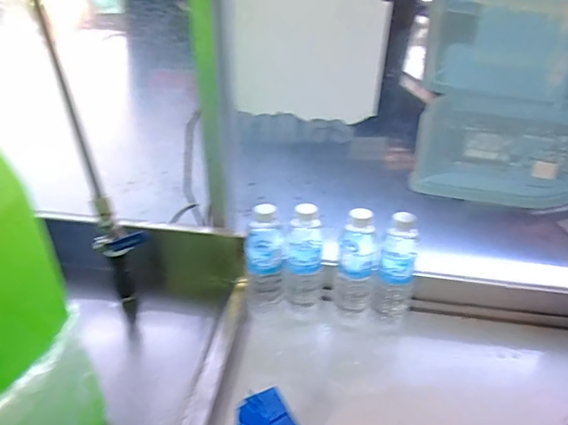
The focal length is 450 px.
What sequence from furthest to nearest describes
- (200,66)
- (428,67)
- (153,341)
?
(153,341), (200,66), (428,67)

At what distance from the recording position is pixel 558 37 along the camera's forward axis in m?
0.530

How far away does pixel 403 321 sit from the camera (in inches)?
29.22

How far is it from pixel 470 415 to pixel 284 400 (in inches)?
10.50

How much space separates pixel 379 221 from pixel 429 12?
316mm

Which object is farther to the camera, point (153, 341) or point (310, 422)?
point (153, 341)

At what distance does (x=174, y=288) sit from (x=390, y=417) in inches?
16.58

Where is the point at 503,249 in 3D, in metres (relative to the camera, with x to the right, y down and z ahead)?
(0.432, 0.073, 0.880)

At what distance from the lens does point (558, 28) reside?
523 millimetres

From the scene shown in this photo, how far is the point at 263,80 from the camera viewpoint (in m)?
0.704

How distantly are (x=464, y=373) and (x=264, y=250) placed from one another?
36.4 centimetres

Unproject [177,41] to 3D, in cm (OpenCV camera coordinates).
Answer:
(-15.7, -25.1, 65.7)

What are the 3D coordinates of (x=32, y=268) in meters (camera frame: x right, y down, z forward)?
(-0.226, 0.050, 0.401)

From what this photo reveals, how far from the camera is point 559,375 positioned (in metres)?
0.688

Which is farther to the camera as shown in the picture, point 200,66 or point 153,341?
point 153,341

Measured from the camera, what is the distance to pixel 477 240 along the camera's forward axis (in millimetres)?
854

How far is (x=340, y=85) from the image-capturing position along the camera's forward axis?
0.641 metres

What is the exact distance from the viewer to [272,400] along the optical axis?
0.630m

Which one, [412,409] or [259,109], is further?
[259,109]

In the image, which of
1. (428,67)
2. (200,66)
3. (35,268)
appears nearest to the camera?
(35,268)

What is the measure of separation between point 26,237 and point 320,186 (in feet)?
1.380

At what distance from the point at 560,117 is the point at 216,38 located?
18.63 inches

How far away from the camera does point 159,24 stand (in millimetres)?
654
